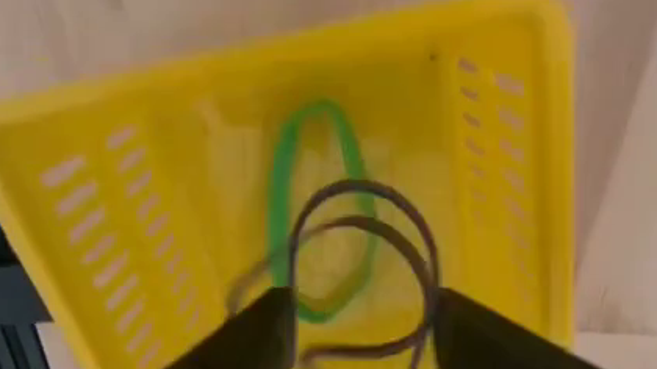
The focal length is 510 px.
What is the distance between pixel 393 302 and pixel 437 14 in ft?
0.352

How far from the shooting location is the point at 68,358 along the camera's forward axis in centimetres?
19.4

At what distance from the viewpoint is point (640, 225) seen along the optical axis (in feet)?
0.512

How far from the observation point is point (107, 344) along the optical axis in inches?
4.64

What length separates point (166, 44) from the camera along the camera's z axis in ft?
0.474

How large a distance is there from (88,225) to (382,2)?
0.092m

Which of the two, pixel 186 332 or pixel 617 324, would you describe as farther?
pixel 617 324

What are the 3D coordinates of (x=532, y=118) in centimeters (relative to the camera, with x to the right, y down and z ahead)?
(3.8, -1.2, 9.6)

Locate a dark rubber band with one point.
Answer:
(371, 249)

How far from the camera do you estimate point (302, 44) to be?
0.086 m

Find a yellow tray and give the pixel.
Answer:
[136, 233]

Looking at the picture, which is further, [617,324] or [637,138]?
[617,324]

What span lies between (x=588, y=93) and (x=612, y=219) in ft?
0.136

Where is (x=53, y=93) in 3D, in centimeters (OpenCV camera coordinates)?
(-4.9, -1.6, 9.1)

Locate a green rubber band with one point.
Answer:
[282, 194]

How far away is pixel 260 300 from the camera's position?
3.78 inches

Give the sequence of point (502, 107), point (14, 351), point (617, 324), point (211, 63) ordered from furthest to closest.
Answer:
point (14, 351), point (617, 324), point (502, 107), point (211, 63)

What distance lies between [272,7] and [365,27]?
0.064 meters

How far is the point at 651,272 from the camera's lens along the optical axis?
16.2cm

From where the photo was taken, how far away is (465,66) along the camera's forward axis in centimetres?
12.9
